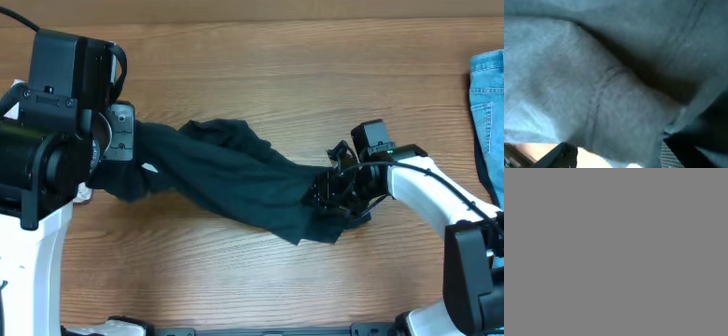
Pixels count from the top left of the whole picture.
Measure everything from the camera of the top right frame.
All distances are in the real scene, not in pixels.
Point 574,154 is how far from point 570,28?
About 3.1 inches
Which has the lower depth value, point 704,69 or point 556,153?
Point 556,153
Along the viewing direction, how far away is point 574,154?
About 3.7 inches
